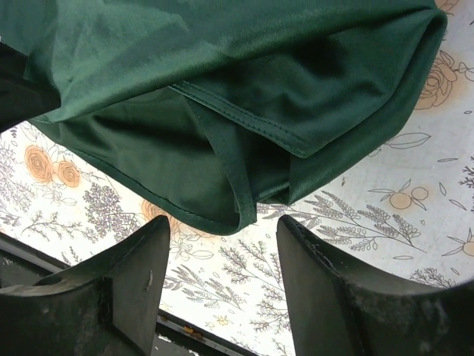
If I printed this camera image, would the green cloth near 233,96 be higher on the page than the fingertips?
yes

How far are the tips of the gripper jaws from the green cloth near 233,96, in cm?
about 7.1 centimeters

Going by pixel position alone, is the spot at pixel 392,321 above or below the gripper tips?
below

